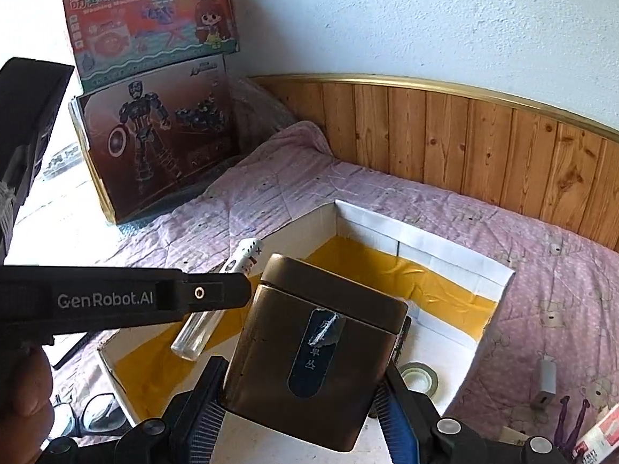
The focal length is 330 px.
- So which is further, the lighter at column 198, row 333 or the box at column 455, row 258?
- The box, by depth.
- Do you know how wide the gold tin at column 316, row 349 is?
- The gold tin at column 316, row 349: about 1.8 in.
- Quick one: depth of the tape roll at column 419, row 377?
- It's 12.2 in away.
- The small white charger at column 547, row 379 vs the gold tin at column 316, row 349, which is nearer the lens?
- The gold tin, it seems.
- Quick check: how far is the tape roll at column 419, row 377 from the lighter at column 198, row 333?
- About 9.2 in.
